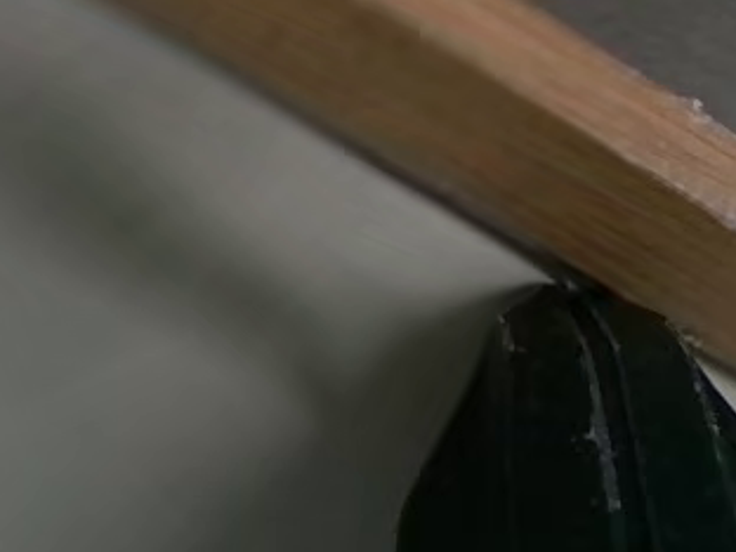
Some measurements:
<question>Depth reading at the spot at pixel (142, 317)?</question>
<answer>9.0 centimeters</answer>
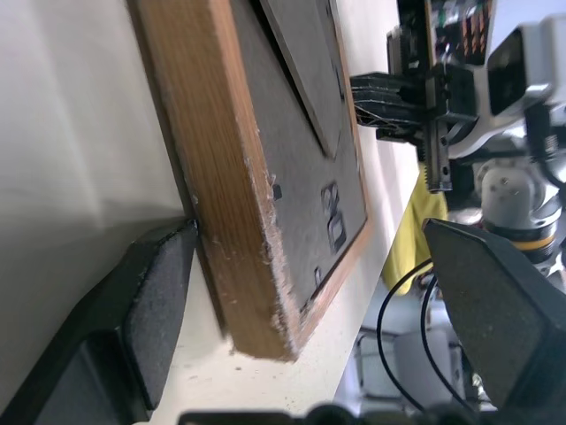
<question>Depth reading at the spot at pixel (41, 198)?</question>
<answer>6.9 centimeters</answer>
